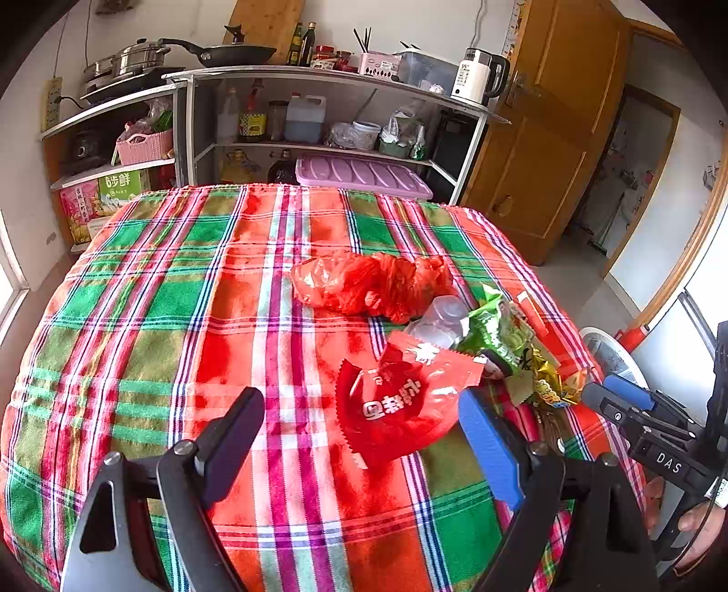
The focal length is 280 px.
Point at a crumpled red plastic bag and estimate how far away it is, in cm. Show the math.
Position in the image: (373, 282)
Endpoints: (291, 280), (456, 293)
Span in the image = √((456 − 291)² + (293 − 280)²) = 166 px
Real span ≈ 12.0 cm
Depth = focal length × real span / span in the image = 280 × 12.0 / 166 = 20.2 cm
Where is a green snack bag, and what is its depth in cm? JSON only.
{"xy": [501, 332], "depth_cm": 15.9}
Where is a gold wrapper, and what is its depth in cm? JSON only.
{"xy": [551, 386], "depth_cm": 16.3}
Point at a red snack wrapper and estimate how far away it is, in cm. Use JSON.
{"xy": [400, 401], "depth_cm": 15.1}
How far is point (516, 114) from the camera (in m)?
0.810
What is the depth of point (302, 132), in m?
0.951
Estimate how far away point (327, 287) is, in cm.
18.1
